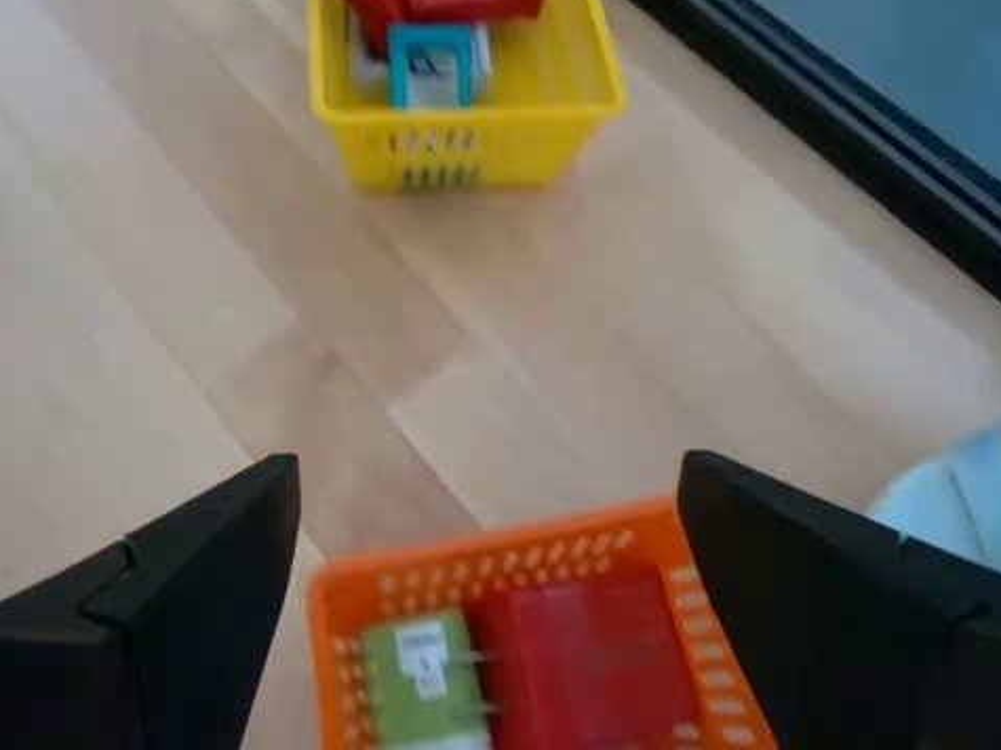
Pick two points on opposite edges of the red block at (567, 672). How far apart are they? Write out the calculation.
Real size ≈ 5.9 cm
Opposite edges: (484, 688), (681, 652)
Size in pixels = √((681 − 484)² + (688 − 652)²) = 200 px
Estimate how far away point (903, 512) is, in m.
0.243
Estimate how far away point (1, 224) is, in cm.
27.0
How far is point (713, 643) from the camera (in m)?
0.186
